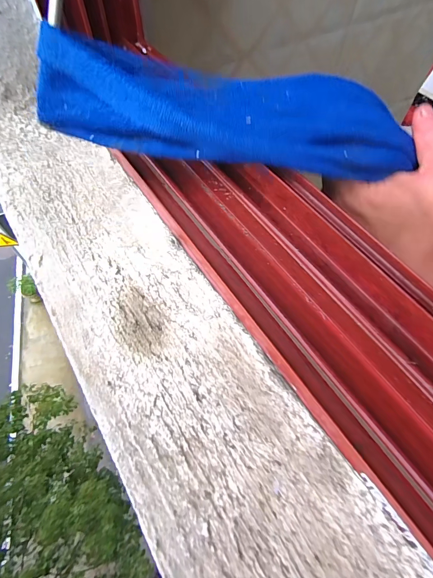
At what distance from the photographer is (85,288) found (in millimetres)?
204

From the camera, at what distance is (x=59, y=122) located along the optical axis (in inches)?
7.08

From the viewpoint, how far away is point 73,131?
18.5 cm

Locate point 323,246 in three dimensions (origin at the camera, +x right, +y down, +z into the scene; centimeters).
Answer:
(6.4, -2.5, 18.6)

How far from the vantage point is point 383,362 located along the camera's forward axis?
0.153 m

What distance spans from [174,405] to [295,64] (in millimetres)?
762

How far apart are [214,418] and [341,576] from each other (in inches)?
3.09

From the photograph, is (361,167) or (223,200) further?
(223,200)

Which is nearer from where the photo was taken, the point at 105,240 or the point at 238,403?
the point at 238,403

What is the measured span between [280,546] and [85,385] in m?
0.121

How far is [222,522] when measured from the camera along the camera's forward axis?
14.3 centimetres

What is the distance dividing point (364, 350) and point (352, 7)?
82.7 centimetres

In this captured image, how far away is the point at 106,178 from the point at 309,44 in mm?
660

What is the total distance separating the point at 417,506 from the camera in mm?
128

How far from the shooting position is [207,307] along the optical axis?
0.188 meters

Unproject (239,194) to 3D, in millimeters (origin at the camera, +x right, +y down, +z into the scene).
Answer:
(15, -61, 204)

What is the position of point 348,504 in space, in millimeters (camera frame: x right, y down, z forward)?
(57, 93, 140)

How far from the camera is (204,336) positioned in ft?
0.592

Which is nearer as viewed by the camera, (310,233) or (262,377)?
(262,377)

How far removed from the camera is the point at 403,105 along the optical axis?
3.598 feet

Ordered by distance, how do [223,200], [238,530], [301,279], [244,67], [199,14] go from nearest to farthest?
[238,530], [301,279], [223,200], [199,14], [244,67]

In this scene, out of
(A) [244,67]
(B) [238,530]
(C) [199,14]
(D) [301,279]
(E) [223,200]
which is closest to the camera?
(B) [238,530]
